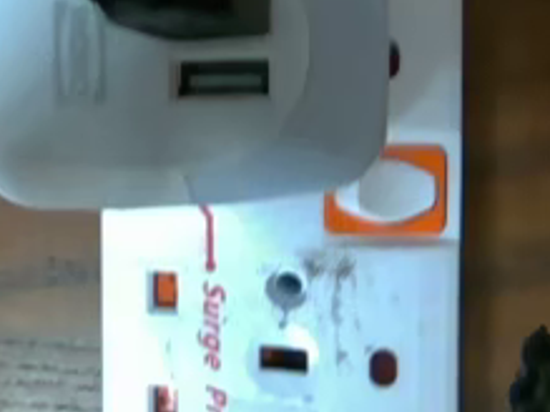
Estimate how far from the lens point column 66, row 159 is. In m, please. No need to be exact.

0.12m.

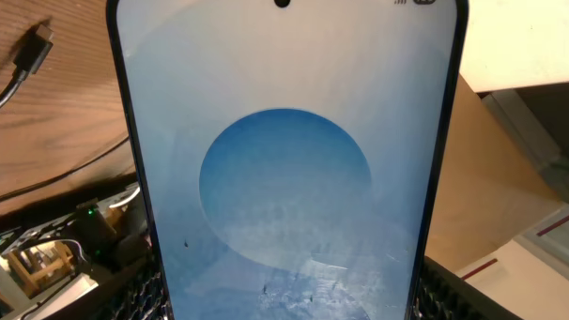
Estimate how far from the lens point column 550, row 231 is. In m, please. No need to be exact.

2.56m.

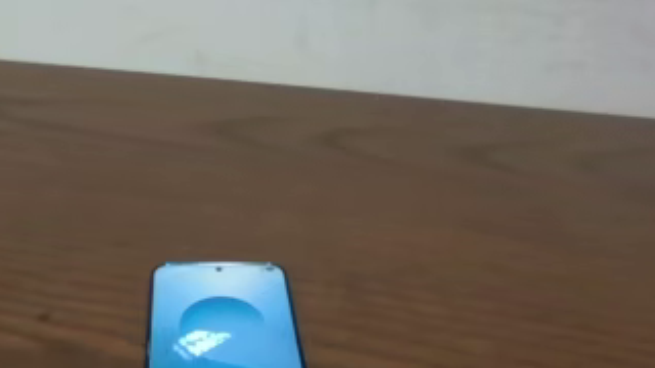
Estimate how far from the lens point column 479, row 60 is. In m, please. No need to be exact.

0.62m.

